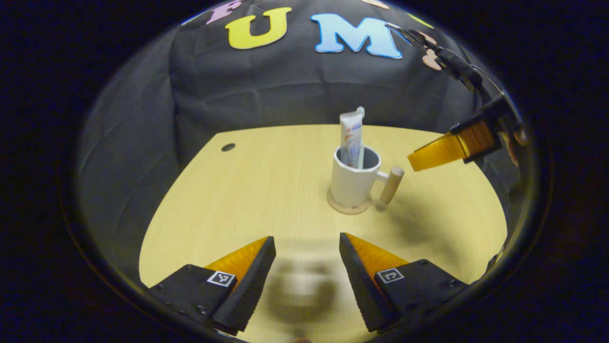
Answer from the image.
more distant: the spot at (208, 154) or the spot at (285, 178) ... The spot at (208, 154).
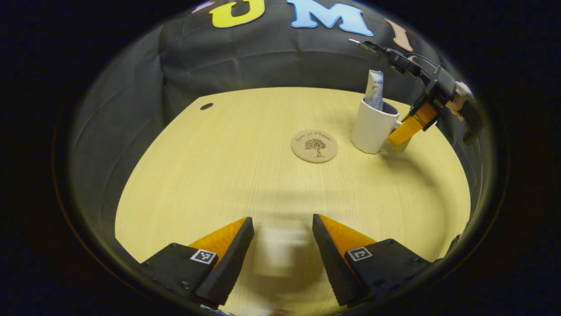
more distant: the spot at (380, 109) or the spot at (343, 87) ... The spot at (343, 87).
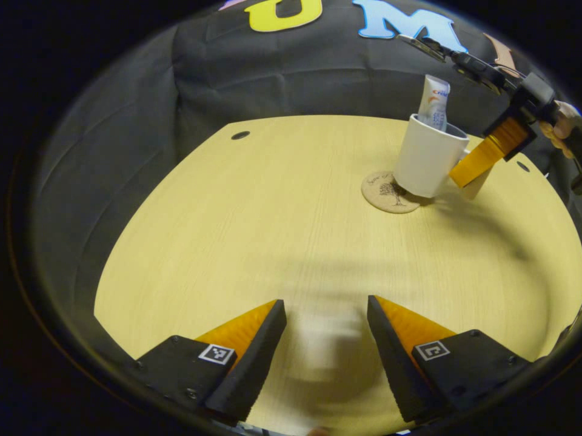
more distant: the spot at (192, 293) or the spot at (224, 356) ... The spot at (192, 293).
